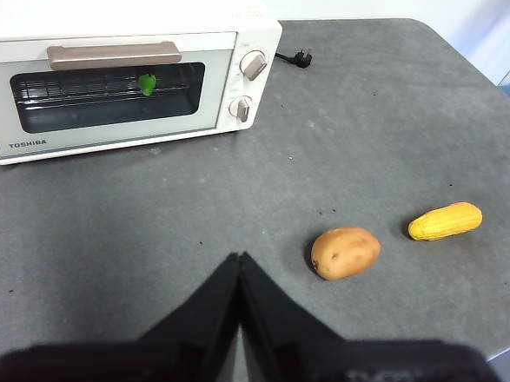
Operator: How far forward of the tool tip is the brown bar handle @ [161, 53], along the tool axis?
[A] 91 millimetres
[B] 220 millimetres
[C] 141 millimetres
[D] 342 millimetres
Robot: D
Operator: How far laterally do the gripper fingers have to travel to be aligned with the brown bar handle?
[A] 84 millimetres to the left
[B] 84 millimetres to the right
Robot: A
